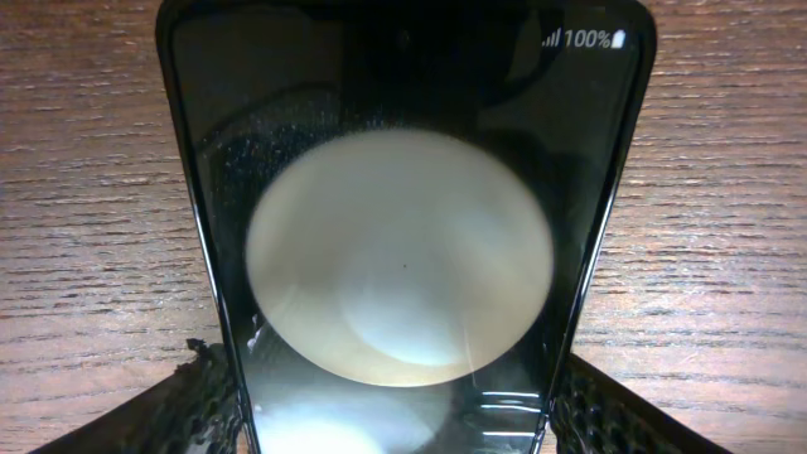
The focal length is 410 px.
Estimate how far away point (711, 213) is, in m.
0.079
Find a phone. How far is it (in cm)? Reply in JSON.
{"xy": [309, 80], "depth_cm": 6.0}
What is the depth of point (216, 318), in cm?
9.3
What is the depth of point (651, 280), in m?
0.085
